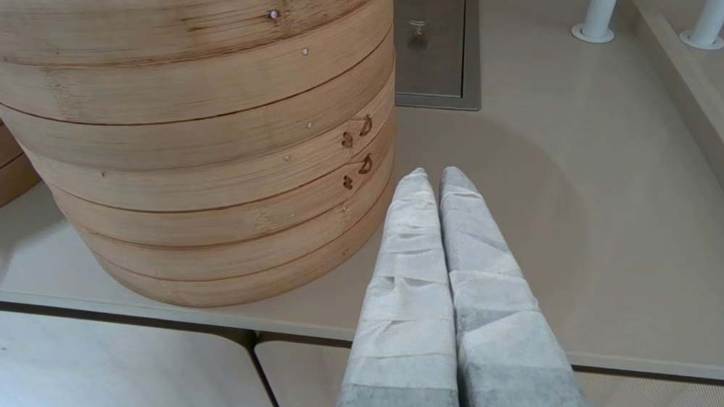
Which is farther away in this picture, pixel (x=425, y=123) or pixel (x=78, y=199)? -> pixel (x=425, y=123)
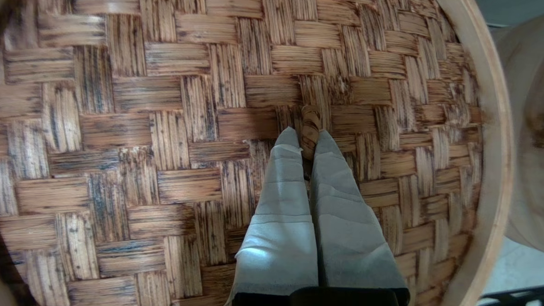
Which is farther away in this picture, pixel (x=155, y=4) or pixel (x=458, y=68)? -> pixel (x=458, y=68)
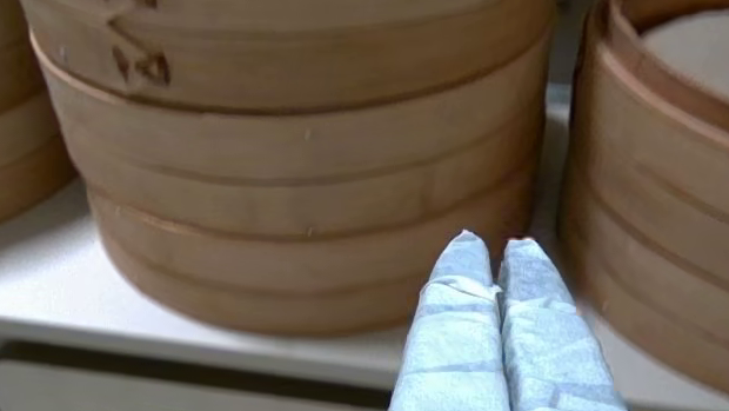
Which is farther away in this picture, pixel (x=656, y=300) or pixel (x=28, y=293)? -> pixel (x=28, y=293)
